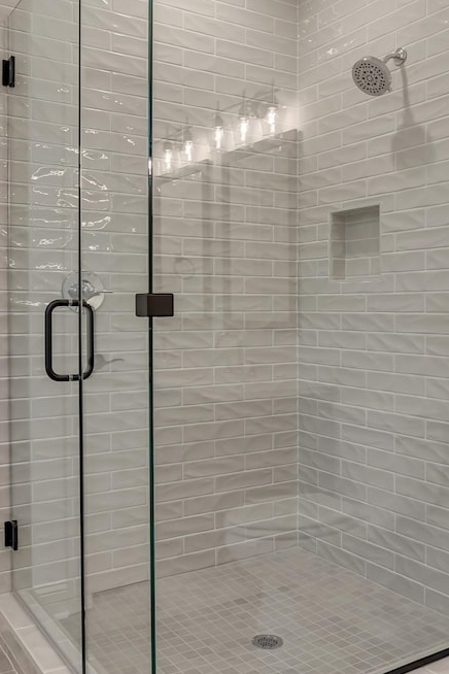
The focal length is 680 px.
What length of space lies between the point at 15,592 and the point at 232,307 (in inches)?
53.8

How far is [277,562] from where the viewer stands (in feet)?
6.30

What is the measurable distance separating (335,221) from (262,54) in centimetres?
50

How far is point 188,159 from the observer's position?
1.66 metres

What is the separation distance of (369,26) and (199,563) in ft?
5.21

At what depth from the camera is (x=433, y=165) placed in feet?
6.63

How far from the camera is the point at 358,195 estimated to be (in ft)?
6.59

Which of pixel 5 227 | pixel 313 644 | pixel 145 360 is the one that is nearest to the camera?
pixel 145 360

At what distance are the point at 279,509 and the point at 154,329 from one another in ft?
2.41

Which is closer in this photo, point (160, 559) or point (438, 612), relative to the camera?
point (160, 559)

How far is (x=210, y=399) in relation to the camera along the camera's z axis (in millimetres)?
1767

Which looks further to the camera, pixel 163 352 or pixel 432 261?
pixel 432 261

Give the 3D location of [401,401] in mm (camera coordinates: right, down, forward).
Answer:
(543, 198, 2071)

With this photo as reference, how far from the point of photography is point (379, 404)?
207 cm

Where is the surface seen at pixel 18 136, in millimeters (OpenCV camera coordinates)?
(-703, -683, 2331)

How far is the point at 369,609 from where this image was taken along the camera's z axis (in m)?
2.00

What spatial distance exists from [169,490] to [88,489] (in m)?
0.30

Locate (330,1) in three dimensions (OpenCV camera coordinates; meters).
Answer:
(0.31, -0.98, 1.96)

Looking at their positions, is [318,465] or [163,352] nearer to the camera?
[163,352]

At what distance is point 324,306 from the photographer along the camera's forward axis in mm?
1974

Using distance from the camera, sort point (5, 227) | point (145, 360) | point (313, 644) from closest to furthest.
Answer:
point (145, 360), point (313, 644), point (5, 227)

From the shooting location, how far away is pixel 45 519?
215 centimetres

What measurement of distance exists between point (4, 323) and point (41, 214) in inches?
16.9
